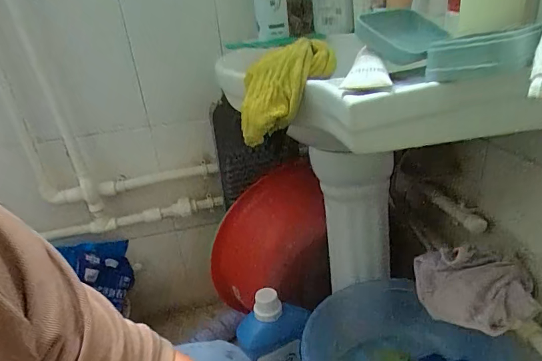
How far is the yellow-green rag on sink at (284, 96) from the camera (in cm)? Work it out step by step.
Opposite edges: (328, 44), (243, 141)
Physical size ~ 16.6 cm
Apparent size = sqrt((328 - 243)**2 + (141 - 44)**2) = 129 px
Focal length ~ 400 px
Depth = focal length * physical size / apparent size = 400 * 16.6 / 129 = 51.5 cm
